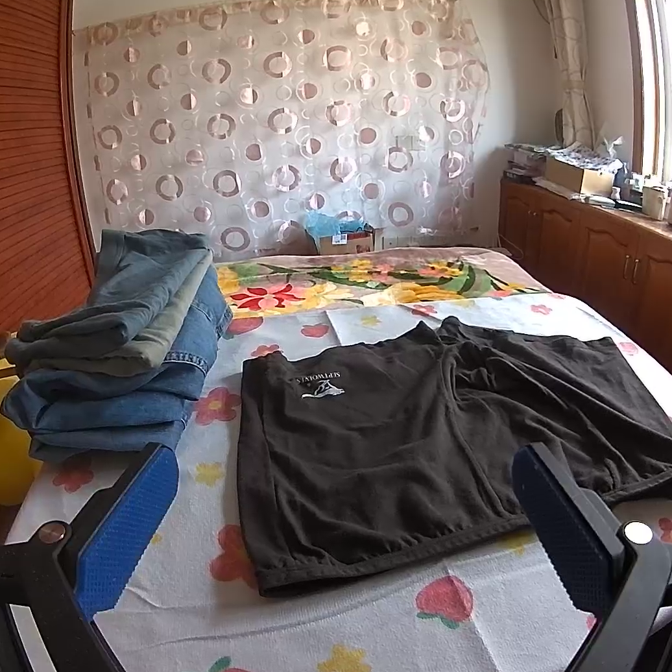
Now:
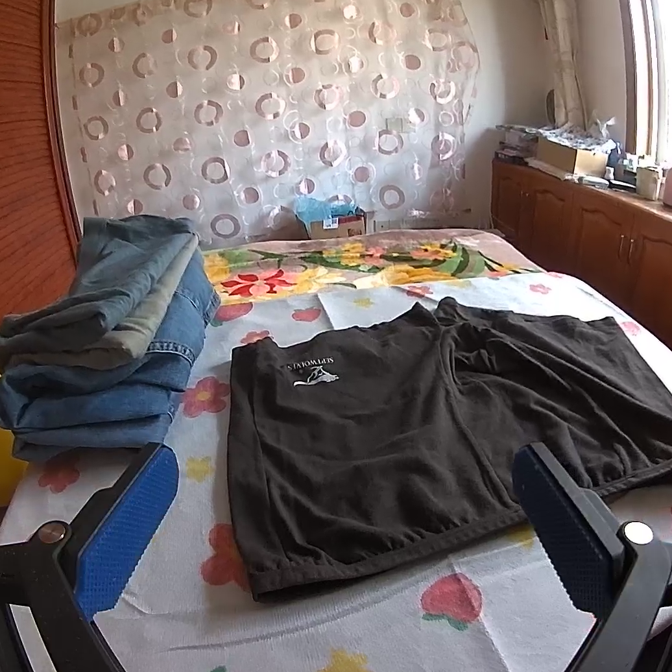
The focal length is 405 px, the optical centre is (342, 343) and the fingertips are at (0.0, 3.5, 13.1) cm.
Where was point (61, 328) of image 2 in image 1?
[82, 336]
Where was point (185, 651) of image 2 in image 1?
[192, 642]
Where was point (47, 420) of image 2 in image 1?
[65, 423]
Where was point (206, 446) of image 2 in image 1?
[217, 453]
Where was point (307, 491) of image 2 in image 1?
[312, 497]
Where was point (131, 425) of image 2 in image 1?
[145, 430]
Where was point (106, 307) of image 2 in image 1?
[127, 318]
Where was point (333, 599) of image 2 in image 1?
[334, 596]
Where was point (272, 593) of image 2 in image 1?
[278, 589]
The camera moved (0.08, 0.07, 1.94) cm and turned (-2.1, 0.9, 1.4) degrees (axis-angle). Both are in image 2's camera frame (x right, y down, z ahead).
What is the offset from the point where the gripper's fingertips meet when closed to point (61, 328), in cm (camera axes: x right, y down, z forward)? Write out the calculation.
In image 1: (82, 336)
Lens distortion: too large to triangulate
Depth ≈ 25.1 cm
Right of the camera ≈ -21.2 cm
Down from the camera ≈ -1.1 cm
From the fingertips = (right, down, depth) − fingertips = (-21.2, -1.1, 25.1) − (0.0, 3.5, 13.1) = (-21.2, -4.6, 12.0) cm
If I closed now, would that point be between the fingertips? no
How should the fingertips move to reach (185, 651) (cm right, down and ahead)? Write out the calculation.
In image 1: (192, 642)
Lens distortion: too large to triangulate
Depth ≈ 16.3 cm
Right of the camera ≈ -8.8 cm
Down from the camera ≈ 17.1 cm
From the fingertips = (right, down, depth) − fingertips = (-8.8, 17.1, 16.3) − (0.0, 3.5, 13.1) = (-8.8, 13.6, 3.2) cm
If I closed now, would that point be between the fingertips? no
